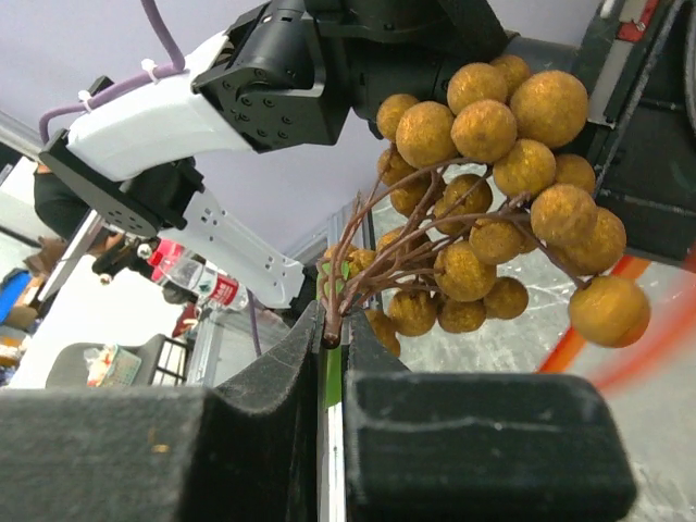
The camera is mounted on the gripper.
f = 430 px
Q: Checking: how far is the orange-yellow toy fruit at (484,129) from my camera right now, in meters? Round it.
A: The orange-yellow toy fruit at (484,129) lies at roughly 0.15 meters from the camera.
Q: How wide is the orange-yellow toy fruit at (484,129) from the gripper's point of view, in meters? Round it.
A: The breadth of the orange-yellow toy fruit at (484,129) is about 0.02 meters.
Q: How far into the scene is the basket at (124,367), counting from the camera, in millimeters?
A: Along the camera's viewing axis, the basket at (124,367) is 2390 millimeters out.
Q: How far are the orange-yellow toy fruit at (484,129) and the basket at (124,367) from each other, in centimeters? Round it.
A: The distance separating the orange-yellow toy fruit at (484,129) and the basket at (124,367) is roughly 270 centimeters.
